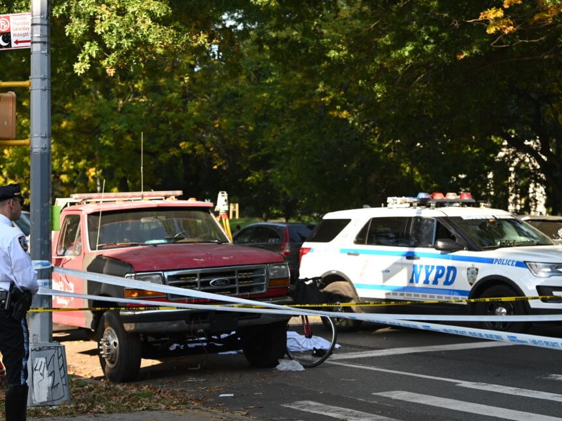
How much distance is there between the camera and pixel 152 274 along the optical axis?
1087 cm

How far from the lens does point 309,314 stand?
9.09 metres

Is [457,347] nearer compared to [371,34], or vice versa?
[457,347]

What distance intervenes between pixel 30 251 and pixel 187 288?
2226mm

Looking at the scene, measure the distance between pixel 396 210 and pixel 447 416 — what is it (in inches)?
258

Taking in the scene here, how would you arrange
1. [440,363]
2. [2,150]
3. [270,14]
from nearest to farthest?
1. [440,363]
2. [270,14]
3. [2,150]

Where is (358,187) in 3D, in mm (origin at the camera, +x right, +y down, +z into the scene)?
(2527, -760, 34163)

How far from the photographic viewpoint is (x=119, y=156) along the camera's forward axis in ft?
110

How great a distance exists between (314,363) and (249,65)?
2783 cm

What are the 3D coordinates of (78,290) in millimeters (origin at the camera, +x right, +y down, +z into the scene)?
(-2399, 948, 12339)

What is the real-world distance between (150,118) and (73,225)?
2081 cm

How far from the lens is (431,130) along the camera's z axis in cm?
2837

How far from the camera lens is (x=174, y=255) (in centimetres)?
1129

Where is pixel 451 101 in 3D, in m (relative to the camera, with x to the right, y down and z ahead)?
(4.16, -2.67, 25.41)

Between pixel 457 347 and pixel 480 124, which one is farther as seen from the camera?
pixel 480 124

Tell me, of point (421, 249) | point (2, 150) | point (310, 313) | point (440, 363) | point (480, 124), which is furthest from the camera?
point (2, 150)

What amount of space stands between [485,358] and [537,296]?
3.75 feet

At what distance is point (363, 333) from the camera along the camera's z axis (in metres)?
15.8

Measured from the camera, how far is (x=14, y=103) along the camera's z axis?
9.38 meters

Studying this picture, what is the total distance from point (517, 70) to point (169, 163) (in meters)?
26.0

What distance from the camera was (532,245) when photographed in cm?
1474

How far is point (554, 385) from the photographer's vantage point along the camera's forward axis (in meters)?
10.6

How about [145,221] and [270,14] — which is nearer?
[145,221]
